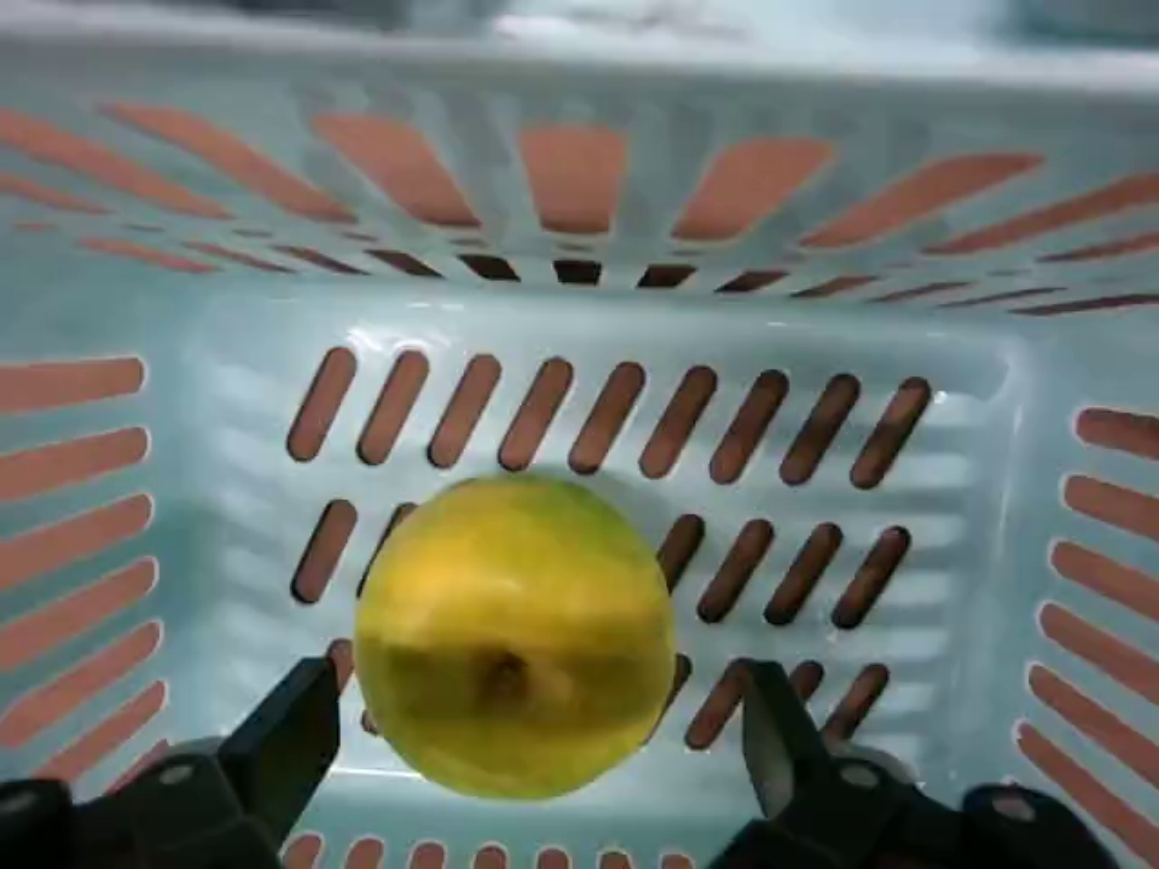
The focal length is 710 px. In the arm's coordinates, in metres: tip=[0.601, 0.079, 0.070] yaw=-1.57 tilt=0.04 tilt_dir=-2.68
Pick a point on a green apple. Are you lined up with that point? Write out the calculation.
Green apple: at (515, 638)
Spot straight below the gripper: (546, 666)
Error right in the image ≈ -0.007 m
Error up in the image ≈ 0.007 m
Image right, in the arm's axes = (cos(yaw), sin(yaw)) = (cos(-1.57), sin(-1.57)) = (0.001, -1.000)
Image up, in the arm's axes = (-sin(yaw), cos(yaw)) = (1.000, 0.001)
Move = error right * image right + error up * image up = -0.007 * (0.001, -1.000) + 0.007 * (1.000, 0.001) = (0.007, 0.007) m
Goal = tip + move = (0.601, 0.079) + (0.007, 0.007) = (0.608, 0.086) m
Length of the move = sqrt(0.007^2 + 0.007^2) = 0.010 m
Lined up (within 0.02 m)? 0.010 < 0.02, so yes
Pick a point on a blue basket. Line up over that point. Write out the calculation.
Blue basket: at (1015, 391)
Spot straight below the gripper: (546, 666)
Error right in the image ≈ 0.138 m
Error up in the image ≈ 0.056 m
Image right, in the arm's axes = (cos(yaw), sin(yaw)) = (cos(-1.57), sin(-1.57)) = (0.001, -1.000)
Image up, in the arm's axes = (-sin(yaw), cos(yaw)) = (1.000, 0.001)
Move = error right * image right + error up * image up = 0.138 * (0.001, -1.000) + 0.056 * (1.000, 0.001) = (0.056, -0.138) m
Goal = tip + move = (0.601, 0.079) + (0.056, -0.138) = (0.657, -0.059) m
Length of the move = sqrt(0.056^2 + (-0.138)^2) = 0.149 m
Lined up before the move (within 0.02 m)? 0.149 >= 0.02, so no
